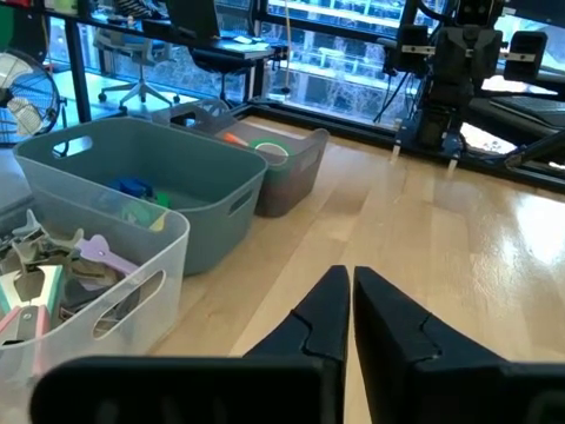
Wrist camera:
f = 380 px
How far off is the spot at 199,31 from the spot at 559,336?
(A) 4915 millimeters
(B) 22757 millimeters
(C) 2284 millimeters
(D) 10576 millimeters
(C)
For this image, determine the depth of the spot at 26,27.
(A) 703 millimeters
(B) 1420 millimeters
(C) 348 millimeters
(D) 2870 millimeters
(D)
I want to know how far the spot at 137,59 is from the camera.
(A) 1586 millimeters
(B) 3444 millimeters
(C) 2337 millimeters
(B)
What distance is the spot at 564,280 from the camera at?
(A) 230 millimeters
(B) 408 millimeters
(B)
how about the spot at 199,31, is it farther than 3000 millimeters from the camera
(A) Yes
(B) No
(B)
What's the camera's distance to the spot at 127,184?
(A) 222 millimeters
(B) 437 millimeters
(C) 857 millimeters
(B)
